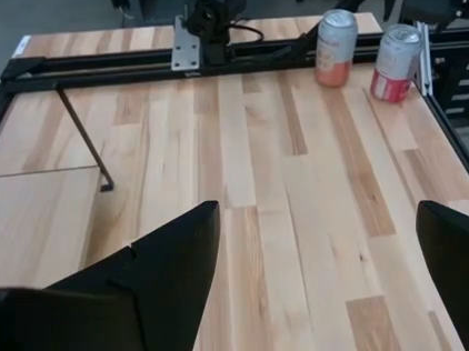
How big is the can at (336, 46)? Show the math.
True span: about 12.9 cm
Endpoints: (333, 85), (339, 10)
Span in pixels = sqrt((339 - 333)^2 + (85 - 10)^2) = 75 px
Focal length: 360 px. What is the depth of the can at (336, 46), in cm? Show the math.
Distance from the camera = focal length * true span / span in pixels = 360 * 12.9 / 75 = 61.9 cm
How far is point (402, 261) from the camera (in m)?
0.45
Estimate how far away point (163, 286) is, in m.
0.07
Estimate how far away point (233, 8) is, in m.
0.59
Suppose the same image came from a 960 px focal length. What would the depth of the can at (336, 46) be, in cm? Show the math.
Distance from the camera = focal length * true span / span in pixels = 960 * 12.9 / 75 = 165.1 cm
